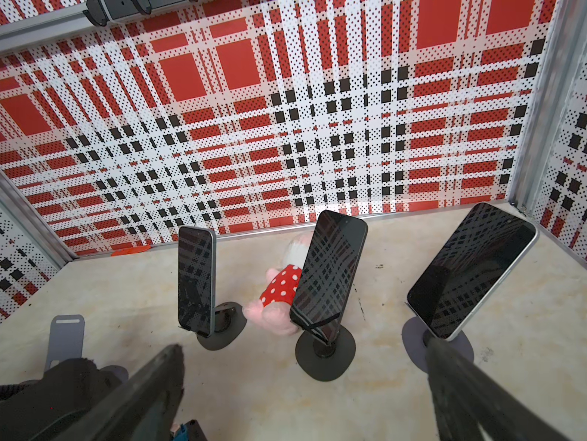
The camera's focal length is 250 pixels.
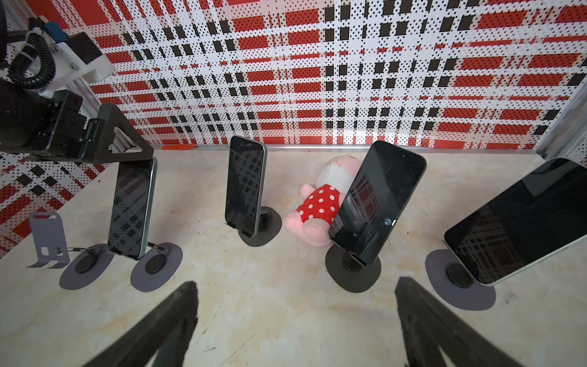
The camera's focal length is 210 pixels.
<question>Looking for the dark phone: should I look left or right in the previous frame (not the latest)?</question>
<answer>Left.</answer>
